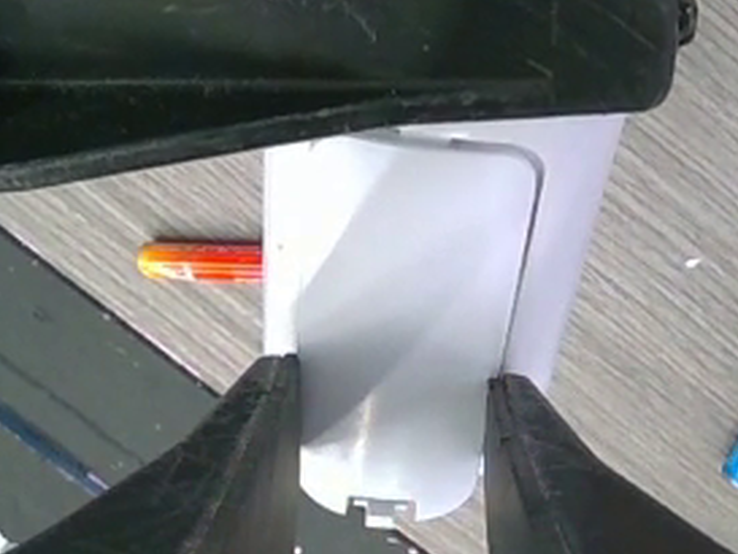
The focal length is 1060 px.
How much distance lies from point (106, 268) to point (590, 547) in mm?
253

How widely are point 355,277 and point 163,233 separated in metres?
0.18

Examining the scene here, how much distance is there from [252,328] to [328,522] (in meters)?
0.07

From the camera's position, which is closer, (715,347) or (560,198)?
(560,198)

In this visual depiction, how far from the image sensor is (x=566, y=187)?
125 mm

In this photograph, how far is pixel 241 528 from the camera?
90 mm

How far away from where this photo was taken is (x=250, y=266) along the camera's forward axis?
293 millimetres

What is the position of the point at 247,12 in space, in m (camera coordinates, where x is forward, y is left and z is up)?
(0.102, 0.012, 0.026)

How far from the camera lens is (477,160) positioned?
122 millimetres

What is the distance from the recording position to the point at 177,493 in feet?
0.31

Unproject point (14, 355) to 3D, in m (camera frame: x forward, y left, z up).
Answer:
(0.338, 0.111, -0.024)

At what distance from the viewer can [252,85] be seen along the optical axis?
107 millimetres

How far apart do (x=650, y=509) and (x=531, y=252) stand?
0.146ft

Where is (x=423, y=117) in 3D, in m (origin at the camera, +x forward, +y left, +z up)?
(0.106, -0.006, 0.016)

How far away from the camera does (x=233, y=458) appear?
0.343ft

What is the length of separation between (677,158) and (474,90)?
0.17 metres

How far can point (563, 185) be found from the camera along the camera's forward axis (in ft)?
0.41

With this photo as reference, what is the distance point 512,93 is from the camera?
0.10m

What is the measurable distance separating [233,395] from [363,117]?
0.135ft
